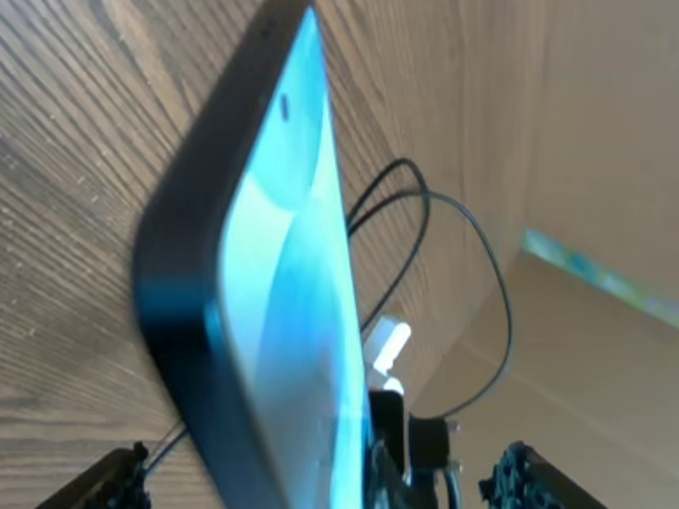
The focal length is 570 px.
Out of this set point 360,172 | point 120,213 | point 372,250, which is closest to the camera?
point 120,213

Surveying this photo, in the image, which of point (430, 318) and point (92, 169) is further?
point (430, 318)

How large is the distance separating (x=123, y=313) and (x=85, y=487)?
9.18 inches

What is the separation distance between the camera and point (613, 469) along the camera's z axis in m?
0.897

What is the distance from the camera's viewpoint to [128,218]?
0.273 meters

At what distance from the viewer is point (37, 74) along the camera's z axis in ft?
0.671

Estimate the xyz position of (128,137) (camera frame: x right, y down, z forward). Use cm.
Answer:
(-9.4, -5.2, 25.1)

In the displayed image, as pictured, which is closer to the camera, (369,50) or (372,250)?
(369,50)

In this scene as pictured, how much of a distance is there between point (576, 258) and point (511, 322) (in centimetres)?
15.4

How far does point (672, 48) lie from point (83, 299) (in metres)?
0.569

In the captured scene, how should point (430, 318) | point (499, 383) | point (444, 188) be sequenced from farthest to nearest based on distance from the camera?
point (499, 383) > point (430, 318) > point (444, 188)

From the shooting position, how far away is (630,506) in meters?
0.871

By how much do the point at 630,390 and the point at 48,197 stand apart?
0.952 metres

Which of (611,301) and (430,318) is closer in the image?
(430,318)

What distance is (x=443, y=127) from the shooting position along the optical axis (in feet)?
1.710

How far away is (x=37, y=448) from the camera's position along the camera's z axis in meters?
0.295

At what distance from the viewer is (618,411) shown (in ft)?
3.049

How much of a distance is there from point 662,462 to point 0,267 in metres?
0.964

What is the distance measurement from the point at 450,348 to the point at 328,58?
2.524ft

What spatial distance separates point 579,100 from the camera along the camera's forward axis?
0.689 metres

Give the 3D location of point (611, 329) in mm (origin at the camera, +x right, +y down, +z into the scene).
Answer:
(457, 127, 984)

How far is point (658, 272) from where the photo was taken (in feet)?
2.914

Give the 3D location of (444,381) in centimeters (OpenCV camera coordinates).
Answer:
(18.6, 22.7, 101.9)
